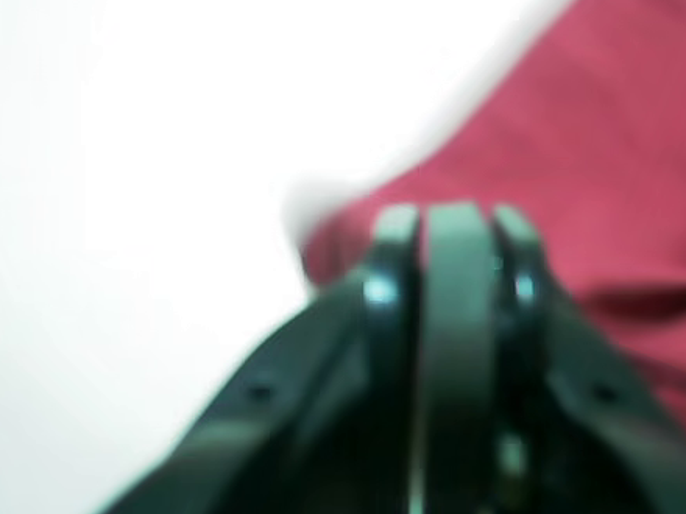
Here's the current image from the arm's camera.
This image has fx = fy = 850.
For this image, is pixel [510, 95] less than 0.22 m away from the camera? nope
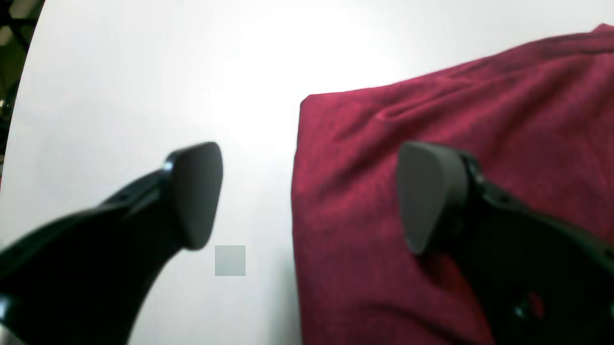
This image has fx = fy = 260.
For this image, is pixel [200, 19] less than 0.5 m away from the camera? yep
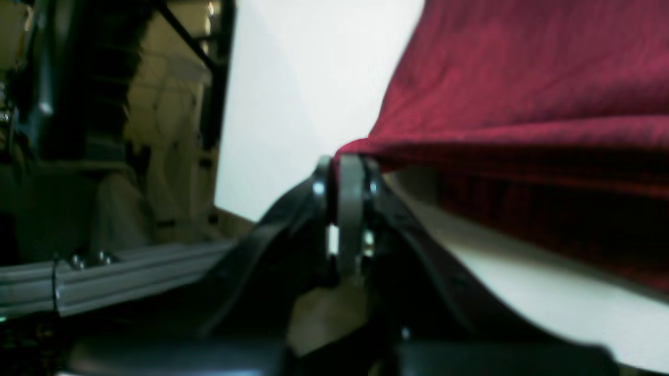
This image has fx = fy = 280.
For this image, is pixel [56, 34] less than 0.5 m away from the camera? yep
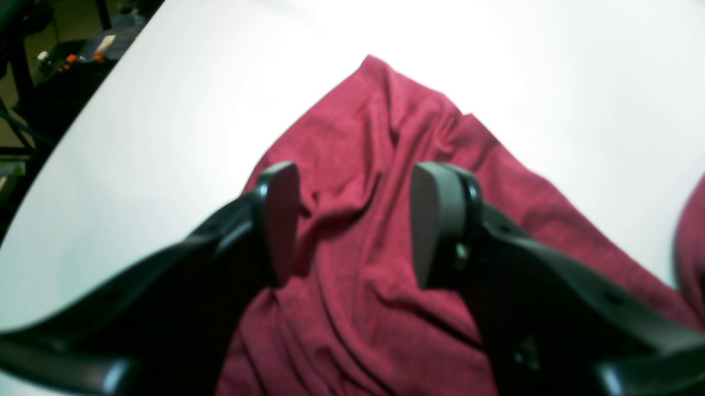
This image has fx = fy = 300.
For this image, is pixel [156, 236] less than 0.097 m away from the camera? nope
